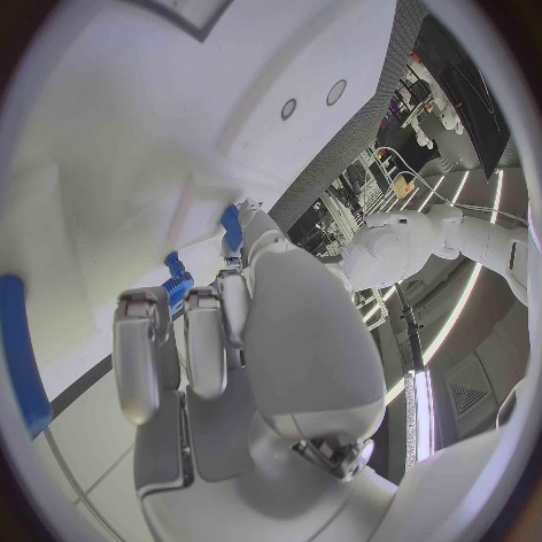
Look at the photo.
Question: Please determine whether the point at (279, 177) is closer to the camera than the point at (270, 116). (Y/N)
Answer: N.

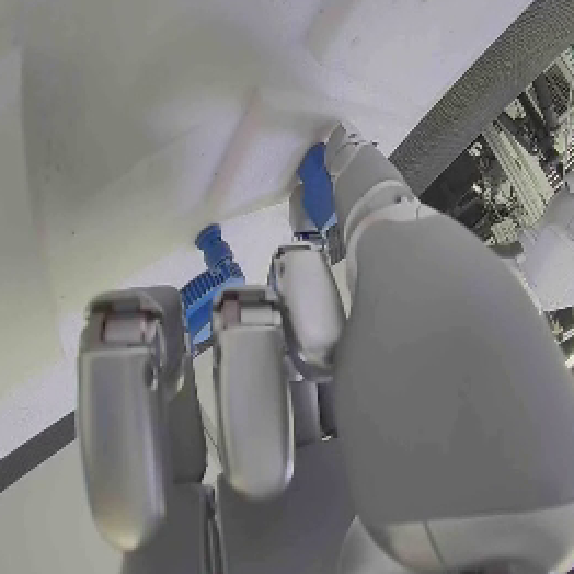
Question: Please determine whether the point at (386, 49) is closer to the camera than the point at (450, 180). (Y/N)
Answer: Y.

